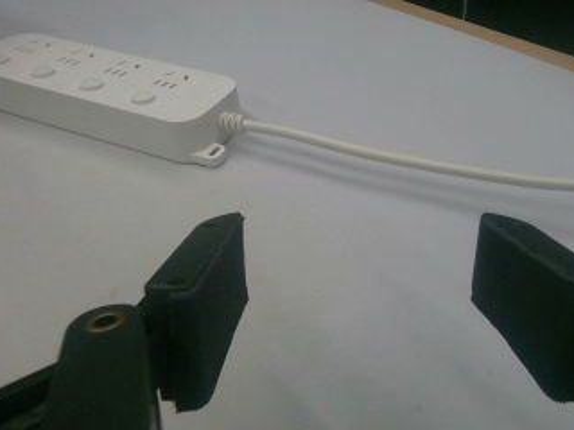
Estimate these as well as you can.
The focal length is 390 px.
Operator: which is nearer, the surface at (27, 249) or the surface at (88, 74)
Robot: surface at (27, 249)
Operator: Tell me the distance between the camera and the surface at (440, 280). Use cm. Digits only.
Robot: 19.0
Operator: Tell me the distance between the camera and the surface at (83, 165). Use cm. Digits only.
Robot: 25.7
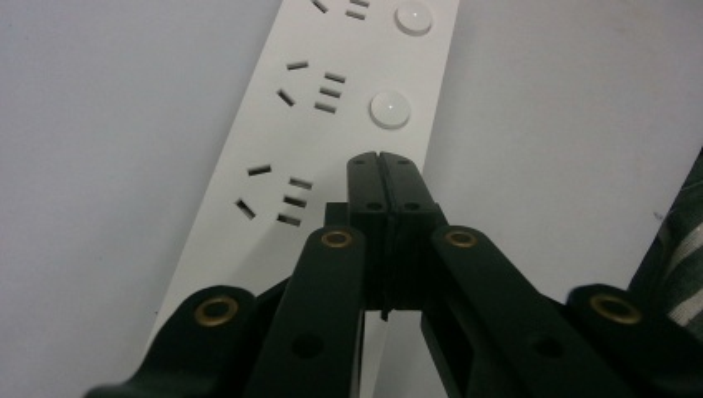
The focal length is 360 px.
Operator: which is nearer, the surface at (589, 304) or the surface at (664, 72)
Robot: surface at (589, 304)
Operator: Tell me the distance between the camera and the surface at (214, 160). Use cm. Digits only.
Robot: 15.2
Operator: Tell me the distance between the camera and the surface at (224, 155). Use cm. Digits only.
Robot: 12.1
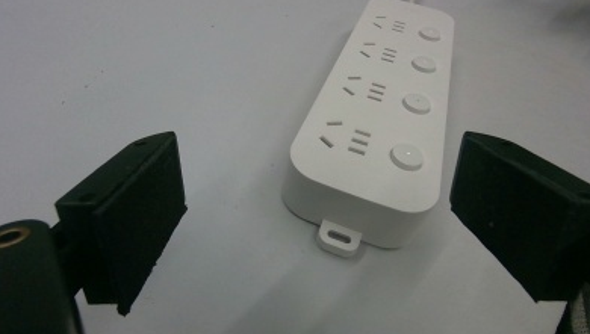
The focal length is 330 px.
Operator: which is nearer, the surface at (138, 177) or the surface at (322, 37)
Robot: surface at (138, 177)
Operator: Tell me the distance between the camera and the surface at (336, 177). Use cm. Digits only.
Robot: 14.1
Operator: Tell me the distance between the camera and the surface at (506, 210). Use cm. Digits only.
Robot: 8.0
